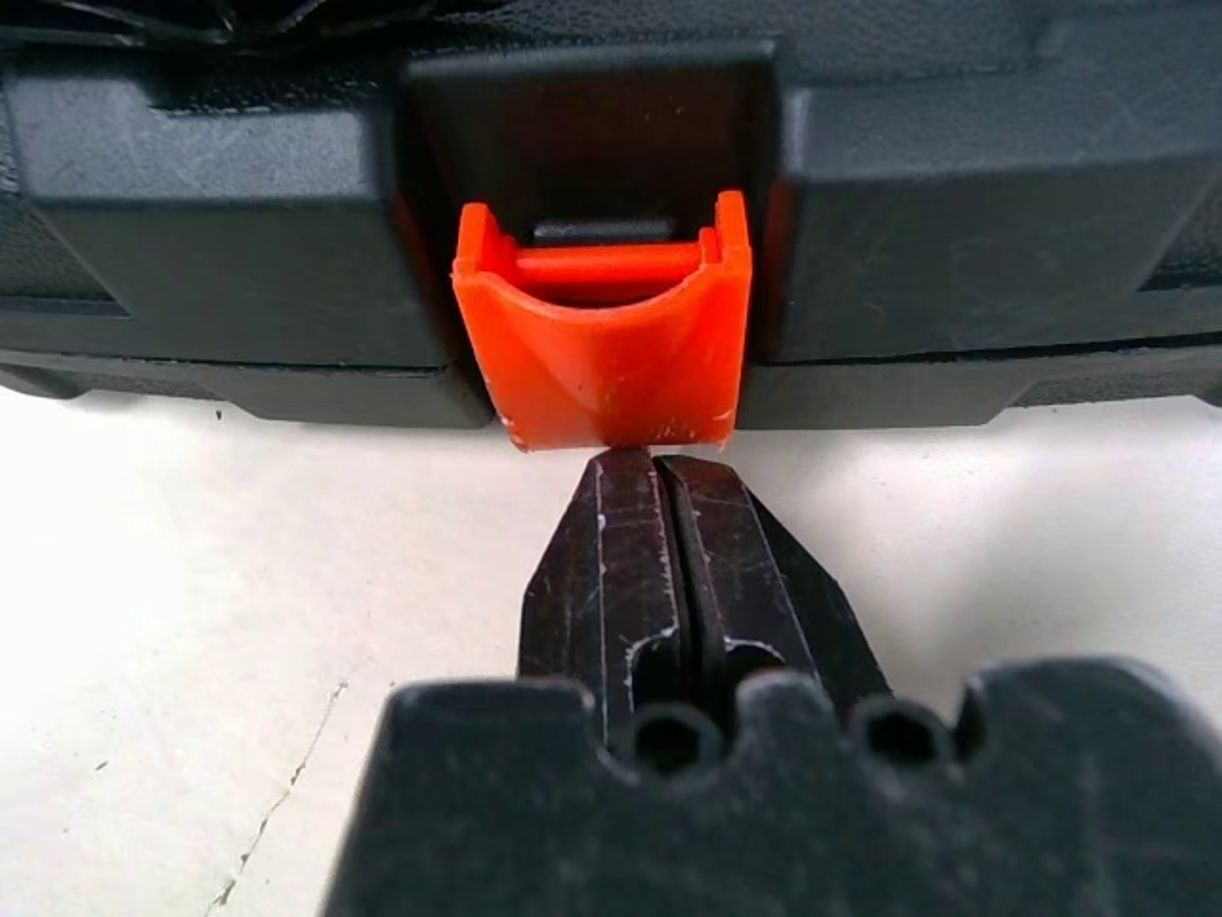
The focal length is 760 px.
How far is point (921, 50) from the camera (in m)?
0.061
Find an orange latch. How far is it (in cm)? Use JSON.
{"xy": [608, 344], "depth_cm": 7.1}
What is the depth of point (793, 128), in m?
0.062
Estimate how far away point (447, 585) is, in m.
0.114
